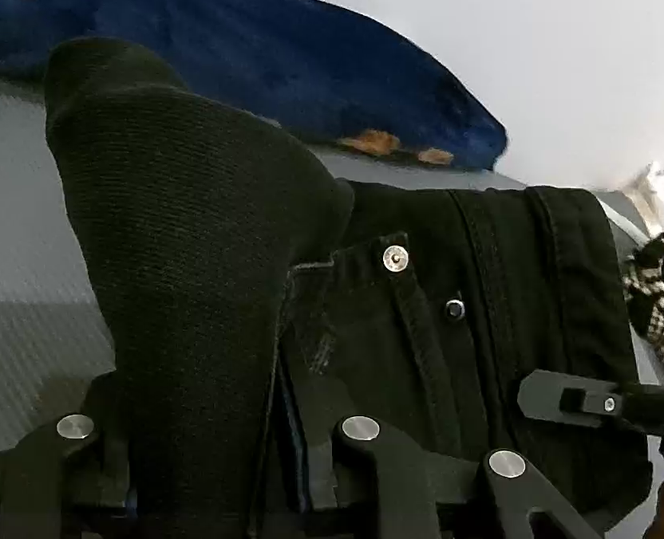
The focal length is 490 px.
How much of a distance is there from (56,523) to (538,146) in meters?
0.891

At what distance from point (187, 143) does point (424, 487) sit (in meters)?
0.075

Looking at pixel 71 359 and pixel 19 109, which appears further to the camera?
pixel 19 109

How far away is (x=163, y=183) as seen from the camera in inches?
3.42

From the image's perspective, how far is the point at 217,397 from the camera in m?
0.087

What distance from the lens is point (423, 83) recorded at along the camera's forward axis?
1.652 feet

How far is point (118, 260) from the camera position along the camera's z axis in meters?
0.086

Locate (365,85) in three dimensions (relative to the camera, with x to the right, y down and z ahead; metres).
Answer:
(0.037, -0.174, 0.456)

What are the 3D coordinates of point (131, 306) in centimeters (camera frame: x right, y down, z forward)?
(-3.6, 0.7, 8.5)

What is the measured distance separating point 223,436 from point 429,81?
50.0 cm

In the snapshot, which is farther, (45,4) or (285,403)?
(45,4)

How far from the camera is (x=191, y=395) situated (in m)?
0.085

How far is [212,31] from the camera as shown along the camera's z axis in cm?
34.9

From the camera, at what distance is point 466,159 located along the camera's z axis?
0.616m

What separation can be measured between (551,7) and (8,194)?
0.679 meters

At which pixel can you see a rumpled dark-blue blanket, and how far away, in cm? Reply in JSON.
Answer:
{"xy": [173, 13], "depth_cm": 32.7}

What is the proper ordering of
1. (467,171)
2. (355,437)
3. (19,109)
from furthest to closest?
(467,171), (19,109), (355,437)

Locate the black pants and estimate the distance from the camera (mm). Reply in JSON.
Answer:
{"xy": [196, 240], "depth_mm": 88}

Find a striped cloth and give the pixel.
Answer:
(647, 295)

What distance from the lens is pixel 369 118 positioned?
478 millimetres
